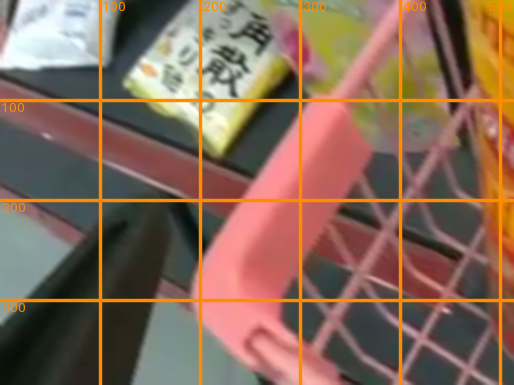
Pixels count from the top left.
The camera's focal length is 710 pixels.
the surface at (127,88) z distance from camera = 60.8 centimetres.
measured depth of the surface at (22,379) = 8.5 centimetres.
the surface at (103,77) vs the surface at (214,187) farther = The surface at (103,77).
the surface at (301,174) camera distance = 21.0 centimetres.
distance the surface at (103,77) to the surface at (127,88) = 4.3 centimetres.
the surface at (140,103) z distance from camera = 60.4 centimetres.
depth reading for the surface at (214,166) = 53.4 centimetres.
